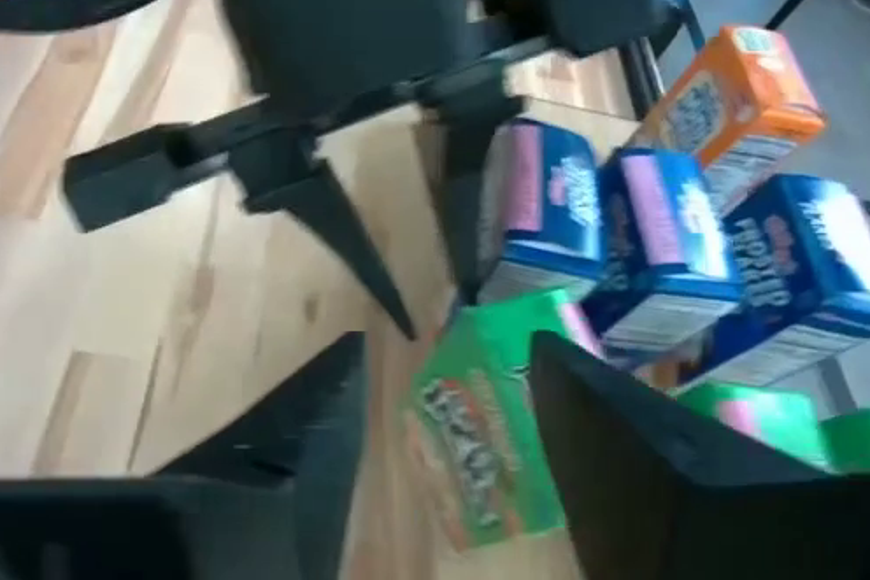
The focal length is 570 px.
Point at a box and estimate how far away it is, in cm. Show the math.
Location: (735, 116)
Endpoints: (685, 71), (787, 155)
Span in the image = √((787 - 685)² + (155 - 71)²) = 132 px
Physical span ≈ 7.8 cm
Distance from the camera = focal length · physical span / span in the image = 570 · 7.8 / 132 = 33.7 cm
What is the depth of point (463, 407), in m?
0.206
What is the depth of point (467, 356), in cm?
19.6
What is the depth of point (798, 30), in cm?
234.1
